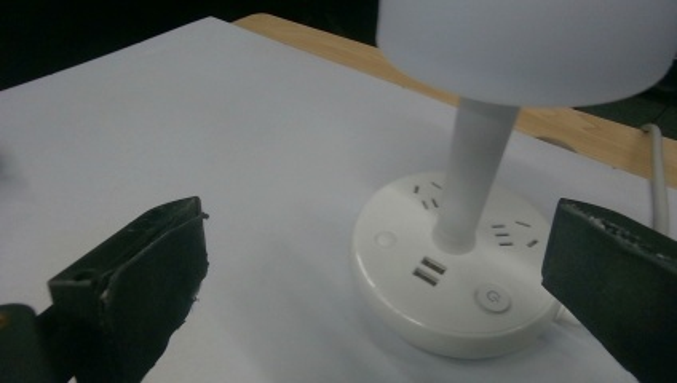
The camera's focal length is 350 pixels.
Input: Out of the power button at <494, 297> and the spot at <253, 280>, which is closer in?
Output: The power button at <494, 297>.
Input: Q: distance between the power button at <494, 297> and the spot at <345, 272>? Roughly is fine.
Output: 89 mm.
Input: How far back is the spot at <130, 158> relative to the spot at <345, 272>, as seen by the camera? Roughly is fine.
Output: 99 mm.
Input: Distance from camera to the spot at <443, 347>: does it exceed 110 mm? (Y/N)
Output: Y.
